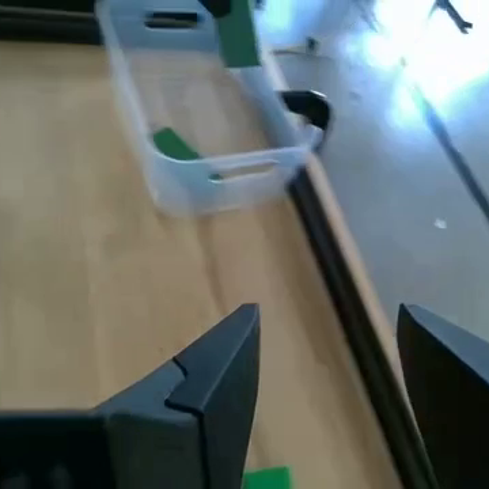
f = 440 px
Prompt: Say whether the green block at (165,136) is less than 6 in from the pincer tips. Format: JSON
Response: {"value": false}

